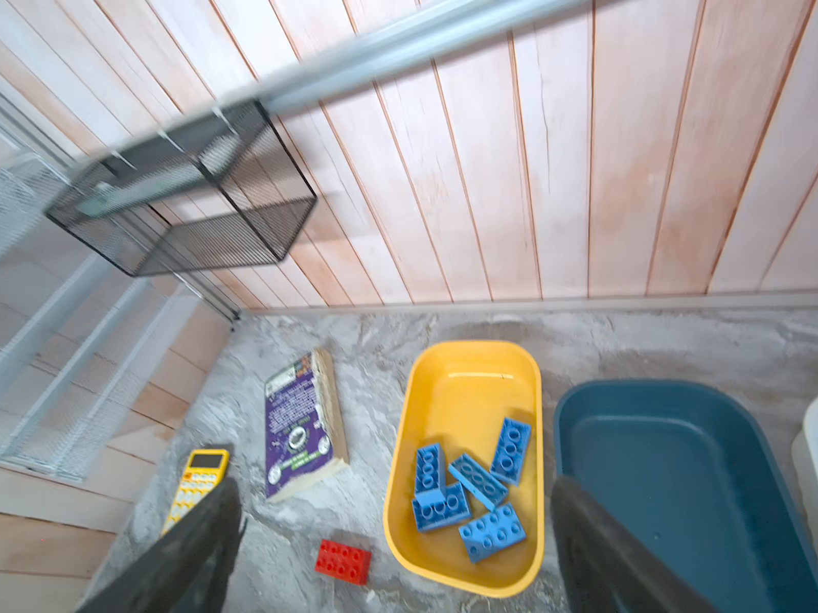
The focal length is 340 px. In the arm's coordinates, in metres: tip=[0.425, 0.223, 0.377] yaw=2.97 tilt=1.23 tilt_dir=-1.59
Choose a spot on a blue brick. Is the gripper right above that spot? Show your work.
Blue brick: at (467, 471)
Where the gripper would land: (525, 584)
Gap right in the picture ≈ -0.047 m
Gap up in the picture ≈ 0.105 m
Picture right, in the arm's axes = (cos(yaw), sin(yaw)) = (cos(2.97), sin(2.97)) = (-0.985, 0.171)
Picture up, in the arm's axes = (-sin(yaw), cos(yaw)) = (-0.171, -0.985)
Move = gap right × picture right + gap up × picture up = -0.047 × (-0.985, 0.171) + 0.105 × (-0.171, -0.985) = (0.028, -0.111) m
Goal = tip + move = (0.425, 0.223) + (0.028, -0.111) = (0.453, 0.112) m
Distance to move = √(0.028² + (-0.111)²) = 0.114 m
Lined up (within 0.02 m)? 0.114 ≥ 0.02, so no
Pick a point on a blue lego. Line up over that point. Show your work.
Blue lego: at (515, 435)
Where the gripper would land: (525, 584)
Gap right in the picture ≈ 0.016 m, ignoring height (the point only appears left of the landing spot because of the viewpoint)
Gap up in the picture ≈ 0.136 m
Picture right, in the arm's axes = (cos(yaw), sin(yaw)) = (cos(2.97), sin(2.97)) = (-0.985, 0.171)
Picture up, in the arm's axes = (-sin(yaw), cos(yaw)) = (-0.171, -0.985)
Move = gap right × picture right + gap up × picture up = 0.016 × (-0.985, 0.171) + 0.136 × (-0.171, -0.985) = (-0.039, -0.131) m
Goal = tip + move = (0.425, 0.223) + (-0.039, -0.131) = (0.386, 0.092) m
Distance to move = √((-0.039)² + (-0.131)²) = 0.137 m
Lined up to begin with (within 0.02 m)? 0.137 ≥ 0.02, so no
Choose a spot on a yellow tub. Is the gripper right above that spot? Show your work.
Yellow tub: at (474, 384)
Where the gripper would land: (525, 584)
Gap right in the picture ≈ -0.024 m
Gap up in the picture ≈ 0.215 m
Picture right, in the arm's axes = (cos(yaw), sin(yaw)) = (cos(2.97), sin(2.97)) = (-0.985, 0.171)
Picture up, in the arm's axes = (-sin(yaw), cos(yaw)) = (-0.171, -0.985)
Move = gap right × picture right + gap up × picture up = -0.024 × (-0.985, 0.171) + 0.215 × (-0.171, -0.985) = (-0.013, -0.216) m
Goal = tip + move = (0.425, 0.223) + (-0.013, -0.216) = (0.412, 0.007) m
Distance to move = √((-0.013)² + (-0.216)²) = 0.216 m
Lined up (within 0.02 m)? 0.216 ≥ 0.02, so no
